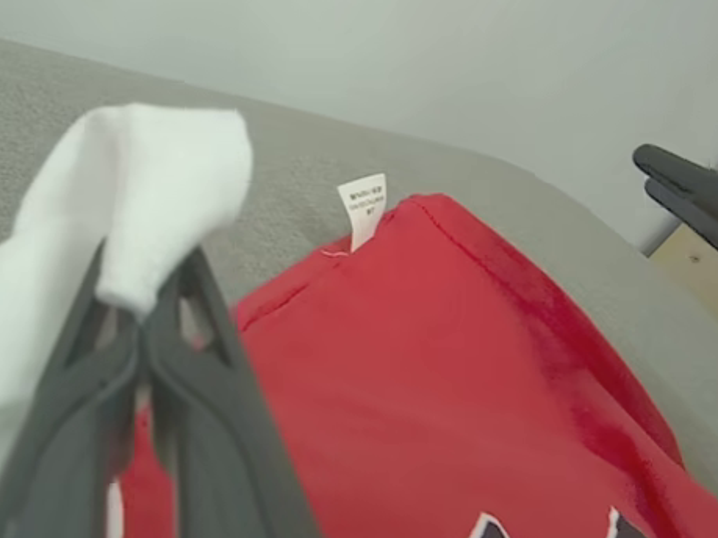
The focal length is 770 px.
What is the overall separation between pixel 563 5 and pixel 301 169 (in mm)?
491

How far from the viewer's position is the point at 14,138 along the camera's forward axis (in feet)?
0.92

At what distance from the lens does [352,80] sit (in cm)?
71.6

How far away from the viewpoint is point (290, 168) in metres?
0.42

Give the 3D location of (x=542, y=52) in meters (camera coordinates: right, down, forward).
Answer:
(0.182, -0.223, 0.846)

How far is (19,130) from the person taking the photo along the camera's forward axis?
0.28m

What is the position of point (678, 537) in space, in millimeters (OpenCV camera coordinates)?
(95, 83, 270)

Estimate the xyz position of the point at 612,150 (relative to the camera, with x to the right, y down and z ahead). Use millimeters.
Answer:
(307, -150, 1064)

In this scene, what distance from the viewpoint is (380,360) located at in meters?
0.30

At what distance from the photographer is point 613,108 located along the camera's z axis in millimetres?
999

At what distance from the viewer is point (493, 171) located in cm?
69.9

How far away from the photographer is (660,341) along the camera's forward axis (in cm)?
57.6

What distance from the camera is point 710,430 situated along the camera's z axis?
498mm
